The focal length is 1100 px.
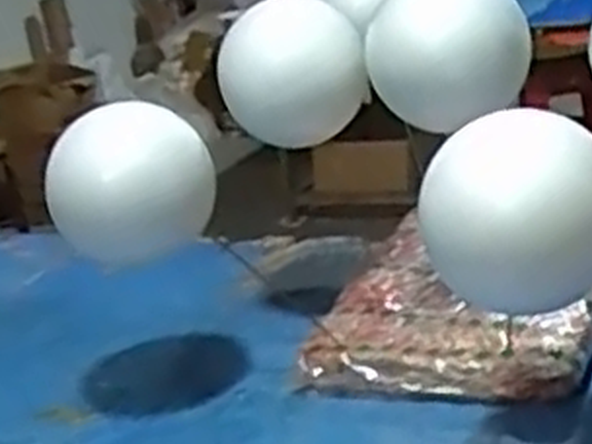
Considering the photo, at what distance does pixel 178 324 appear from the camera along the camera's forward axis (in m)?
1.684

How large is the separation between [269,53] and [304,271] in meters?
0.476

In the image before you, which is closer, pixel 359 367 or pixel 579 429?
pixel 579 429

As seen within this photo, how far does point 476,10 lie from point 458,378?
1.442 feet

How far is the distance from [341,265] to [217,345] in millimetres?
361

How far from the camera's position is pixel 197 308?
1.724m

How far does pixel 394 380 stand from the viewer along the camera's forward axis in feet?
4.428

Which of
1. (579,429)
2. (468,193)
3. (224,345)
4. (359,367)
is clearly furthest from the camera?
(224,345)

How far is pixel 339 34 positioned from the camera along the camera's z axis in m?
1.553

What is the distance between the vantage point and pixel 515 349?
1314 mm

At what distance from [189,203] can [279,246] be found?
588mm

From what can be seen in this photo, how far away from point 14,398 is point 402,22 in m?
0.778

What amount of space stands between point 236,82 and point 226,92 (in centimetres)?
4.0

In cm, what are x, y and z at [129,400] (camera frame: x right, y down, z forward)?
(-22.6, 24.3, 151.5)

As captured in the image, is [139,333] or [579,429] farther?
[139,333]

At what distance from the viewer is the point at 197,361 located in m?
1.562

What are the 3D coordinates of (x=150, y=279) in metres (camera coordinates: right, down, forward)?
(-0.233, 0.093, 1.790)

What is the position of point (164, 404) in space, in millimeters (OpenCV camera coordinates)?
(-173, 241, 1470)

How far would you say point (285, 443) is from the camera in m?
1.279

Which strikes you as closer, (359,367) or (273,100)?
(359,367)

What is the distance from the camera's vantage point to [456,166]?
3.485 ft

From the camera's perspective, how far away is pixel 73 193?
4.490ft

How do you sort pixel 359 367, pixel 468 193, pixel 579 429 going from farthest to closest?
pixel 359 367, pixel 579 429, pixel 468 193
